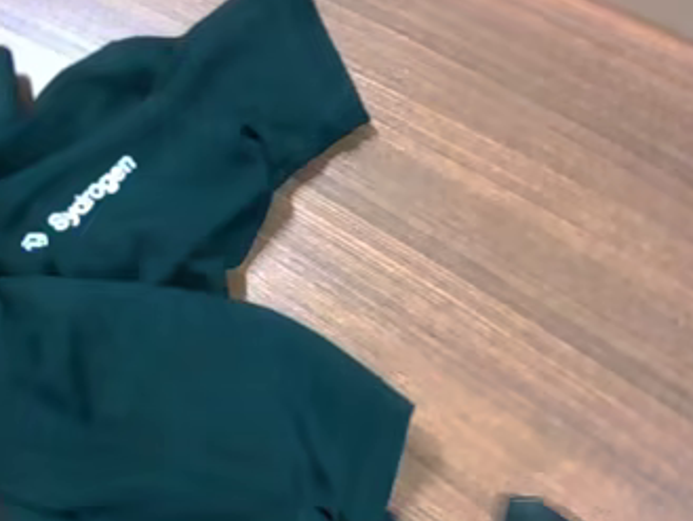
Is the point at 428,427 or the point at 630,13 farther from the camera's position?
the point at 630,13

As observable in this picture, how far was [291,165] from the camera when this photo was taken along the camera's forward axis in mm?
420

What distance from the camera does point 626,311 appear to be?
1.286 feet

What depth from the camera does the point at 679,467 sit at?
1.167ft

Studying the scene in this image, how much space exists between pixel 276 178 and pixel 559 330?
0.18m

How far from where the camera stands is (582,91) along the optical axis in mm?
458

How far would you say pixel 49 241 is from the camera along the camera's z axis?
37.7 cm

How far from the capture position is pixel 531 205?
419 millimetres

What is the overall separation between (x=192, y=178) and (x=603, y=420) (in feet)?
0.85

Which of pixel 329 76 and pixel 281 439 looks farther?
pixel 329 76

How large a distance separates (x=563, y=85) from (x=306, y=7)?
174mm

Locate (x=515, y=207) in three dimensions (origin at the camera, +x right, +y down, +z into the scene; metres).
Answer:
(0.098, -0.031, 0.419)

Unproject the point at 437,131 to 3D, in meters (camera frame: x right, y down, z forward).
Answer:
(0.055, -0.081, 0.442)

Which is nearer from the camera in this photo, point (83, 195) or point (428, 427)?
point (428, 427)

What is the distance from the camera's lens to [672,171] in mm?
434

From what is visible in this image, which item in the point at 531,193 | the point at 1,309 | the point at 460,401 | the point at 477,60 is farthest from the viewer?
the point at 477,60

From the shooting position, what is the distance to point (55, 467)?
314 mm

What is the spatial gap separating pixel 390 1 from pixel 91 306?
30.0 cm

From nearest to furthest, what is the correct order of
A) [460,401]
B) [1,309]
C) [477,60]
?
[1,309] < [460,401] < [477,60]

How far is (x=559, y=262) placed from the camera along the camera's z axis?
0.40 metres

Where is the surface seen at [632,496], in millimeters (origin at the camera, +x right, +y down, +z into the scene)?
(139, 116, 348)

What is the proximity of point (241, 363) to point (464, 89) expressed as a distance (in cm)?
23.6

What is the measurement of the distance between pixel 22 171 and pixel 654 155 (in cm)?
38.5
